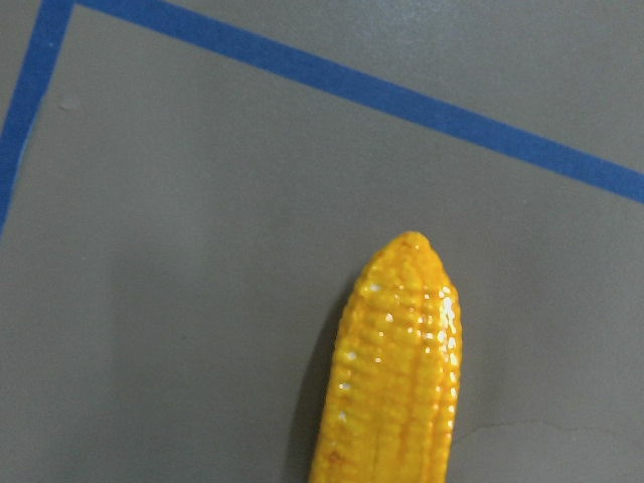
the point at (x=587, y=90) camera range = 0.163 m
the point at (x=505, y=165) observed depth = 0.164 m
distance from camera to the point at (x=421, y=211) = 0.163 m
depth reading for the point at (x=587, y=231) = 0.169 m
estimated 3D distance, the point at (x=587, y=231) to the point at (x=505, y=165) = 0.040 m
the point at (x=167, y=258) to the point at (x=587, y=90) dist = 0.158 m
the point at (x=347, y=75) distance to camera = 0.157 m
